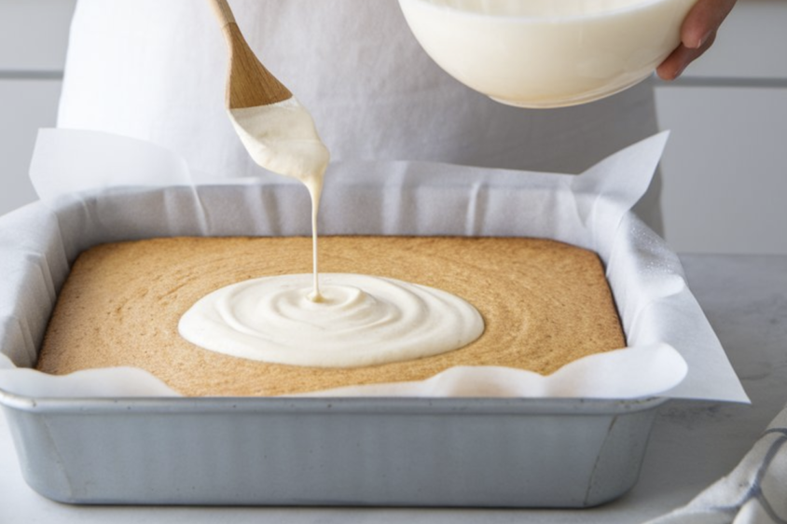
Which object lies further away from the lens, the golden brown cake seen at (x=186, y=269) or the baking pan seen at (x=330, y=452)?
golden brown cake
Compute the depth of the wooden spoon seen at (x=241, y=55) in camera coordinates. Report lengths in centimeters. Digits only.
113.0
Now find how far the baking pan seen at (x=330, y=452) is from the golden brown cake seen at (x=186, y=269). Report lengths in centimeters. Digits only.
24.9
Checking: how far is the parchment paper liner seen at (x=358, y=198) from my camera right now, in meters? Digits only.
1.232
